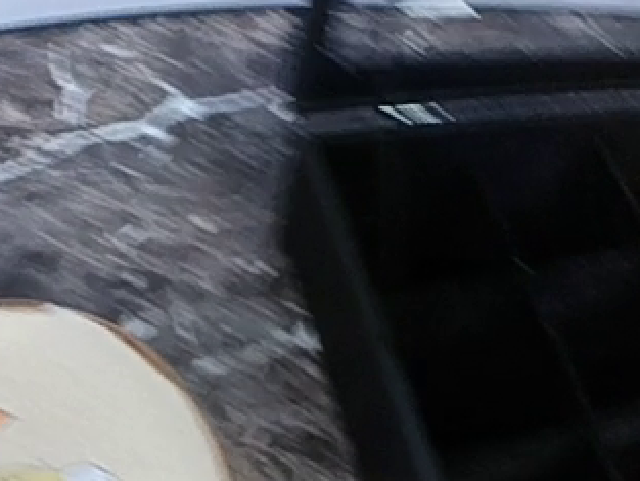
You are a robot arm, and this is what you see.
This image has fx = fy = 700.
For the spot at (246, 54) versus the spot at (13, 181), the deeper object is the spot at (246, 54).
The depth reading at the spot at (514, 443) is 27.2 cm.
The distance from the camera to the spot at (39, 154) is 37.0 cm.
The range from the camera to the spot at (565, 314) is 32.3 cm.
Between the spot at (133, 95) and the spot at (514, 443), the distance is 28.8 cm.
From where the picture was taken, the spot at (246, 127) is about 40.3 cm away.
